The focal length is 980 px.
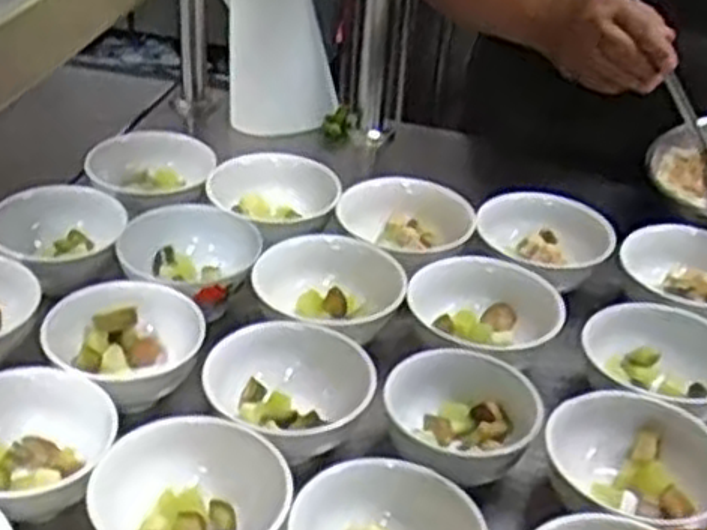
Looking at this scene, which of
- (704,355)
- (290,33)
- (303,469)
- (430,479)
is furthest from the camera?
(290,33)

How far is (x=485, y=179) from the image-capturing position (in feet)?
3.838

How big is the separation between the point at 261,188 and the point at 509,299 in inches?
10.96

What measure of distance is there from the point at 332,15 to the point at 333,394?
130.0 centimetres

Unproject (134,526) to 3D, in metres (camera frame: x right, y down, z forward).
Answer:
(-0.137, 0.164, 0.604)

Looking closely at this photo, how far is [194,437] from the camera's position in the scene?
0.635m

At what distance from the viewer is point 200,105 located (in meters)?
1.175

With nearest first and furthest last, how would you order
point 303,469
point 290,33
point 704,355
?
point 303,469 → point 704,355 → point 290,33

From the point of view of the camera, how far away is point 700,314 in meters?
0.805

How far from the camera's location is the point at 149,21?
1990mm

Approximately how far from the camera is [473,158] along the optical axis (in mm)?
1162

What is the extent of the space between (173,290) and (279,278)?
0.101 metres

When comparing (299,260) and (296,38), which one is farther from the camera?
(296,38)

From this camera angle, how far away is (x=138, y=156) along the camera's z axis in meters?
0.967

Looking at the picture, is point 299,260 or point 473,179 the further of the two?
point 473,179

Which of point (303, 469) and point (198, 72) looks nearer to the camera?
point (303, 469)

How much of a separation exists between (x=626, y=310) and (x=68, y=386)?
429 mm

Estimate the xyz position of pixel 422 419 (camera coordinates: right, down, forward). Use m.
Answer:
(0.050, 0.113, 0.720)

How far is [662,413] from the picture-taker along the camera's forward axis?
698 millimetres

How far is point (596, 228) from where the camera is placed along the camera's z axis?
901 millimetres

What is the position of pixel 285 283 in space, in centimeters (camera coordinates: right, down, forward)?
(-5.7, 1.5, 83.1)

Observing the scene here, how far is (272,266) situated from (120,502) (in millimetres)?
275

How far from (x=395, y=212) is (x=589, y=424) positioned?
0.319 metres
